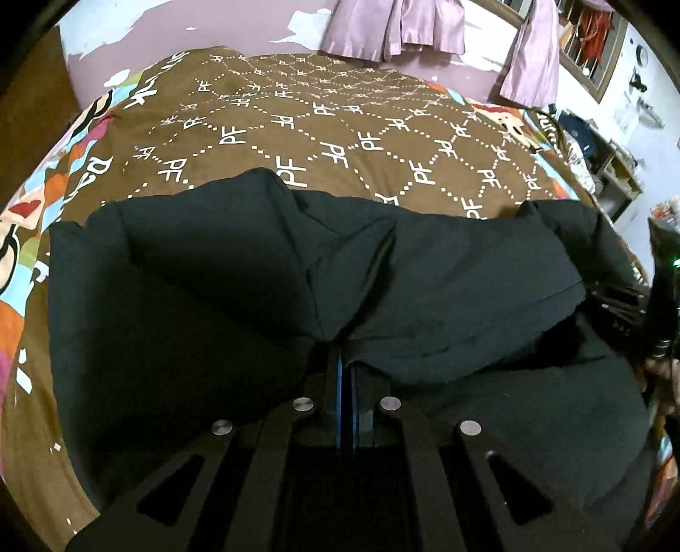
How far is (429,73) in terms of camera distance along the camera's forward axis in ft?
2.29

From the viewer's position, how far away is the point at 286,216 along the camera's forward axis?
0.14 meters

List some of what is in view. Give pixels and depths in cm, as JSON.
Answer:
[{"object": "black garment", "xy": [221, 271], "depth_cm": 11.6}]

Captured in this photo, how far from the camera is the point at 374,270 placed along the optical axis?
0.435 ft

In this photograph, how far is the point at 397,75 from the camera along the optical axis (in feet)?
1.71

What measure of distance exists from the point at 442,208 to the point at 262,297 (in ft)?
0.71

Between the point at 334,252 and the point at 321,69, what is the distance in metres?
0.67

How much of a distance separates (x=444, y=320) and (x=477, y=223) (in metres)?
0.08

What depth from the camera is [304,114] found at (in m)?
0.26

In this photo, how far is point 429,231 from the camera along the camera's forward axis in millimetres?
144

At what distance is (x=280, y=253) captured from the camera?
12.5cm

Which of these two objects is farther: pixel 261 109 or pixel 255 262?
pixel 261 109

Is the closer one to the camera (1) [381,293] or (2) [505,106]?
(1) [381,293]

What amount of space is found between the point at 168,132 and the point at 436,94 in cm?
48.1

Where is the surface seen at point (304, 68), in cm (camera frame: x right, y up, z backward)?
(-9.5, 57.2, -50.1)

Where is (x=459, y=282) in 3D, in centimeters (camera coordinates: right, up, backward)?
(6.3, 0.2, -13.0)

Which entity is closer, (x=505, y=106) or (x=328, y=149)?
(x=328, y=149)

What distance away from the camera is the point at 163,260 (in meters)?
0.11
